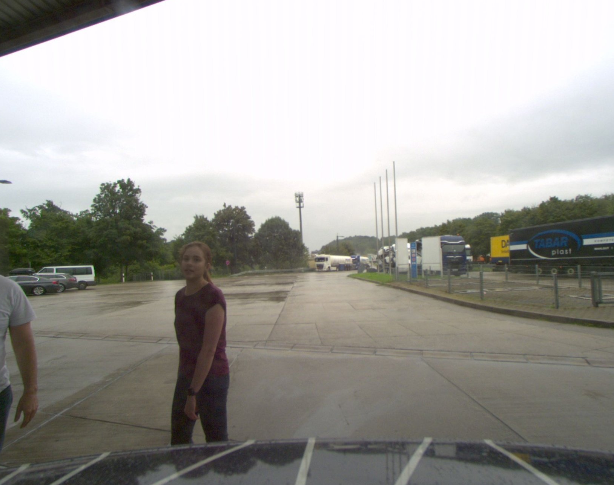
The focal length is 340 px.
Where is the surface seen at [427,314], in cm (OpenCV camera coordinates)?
(365, 220, 1021)

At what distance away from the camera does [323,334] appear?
795 centimetres

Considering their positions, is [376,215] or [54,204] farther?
[54,204]

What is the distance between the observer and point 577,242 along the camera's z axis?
2320 cm

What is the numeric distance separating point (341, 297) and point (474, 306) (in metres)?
6.36

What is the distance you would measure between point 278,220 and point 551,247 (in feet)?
157

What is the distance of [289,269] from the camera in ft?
212

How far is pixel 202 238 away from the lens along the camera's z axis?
55.8 metres

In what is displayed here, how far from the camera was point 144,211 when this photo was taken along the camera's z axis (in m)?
45.6

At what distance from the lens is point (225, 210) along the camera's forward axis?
5981cm

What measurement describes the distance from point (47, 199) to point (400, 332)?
91414 millimetres

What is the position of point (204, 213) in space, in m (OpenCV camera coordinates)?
(-16.60, -4.56, 56.41)

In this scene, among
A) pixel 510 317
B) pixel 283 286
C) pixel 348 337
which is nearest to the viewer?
pixel 348 337

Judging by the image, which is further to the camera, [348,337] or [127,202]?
[127,202]

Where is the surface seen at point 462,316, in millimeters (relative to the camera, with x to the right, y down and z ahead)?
(4517, 2166, 9765)

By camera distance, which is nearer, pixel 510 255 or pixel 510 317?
pixel 510 317

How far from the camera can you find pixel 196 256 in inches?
2155

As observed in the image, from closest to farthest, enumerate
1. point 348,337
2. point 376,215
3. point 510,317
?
point 348,337
point 510,317
point 376,215

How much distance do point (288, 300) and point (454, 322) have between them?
792cm

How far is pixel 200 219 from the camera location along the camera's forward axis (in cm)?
5684

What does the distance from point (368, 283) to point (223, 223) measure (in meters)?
42.9

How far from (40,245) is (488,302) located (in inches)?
1846

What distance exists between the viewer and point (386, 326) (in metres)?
8.61
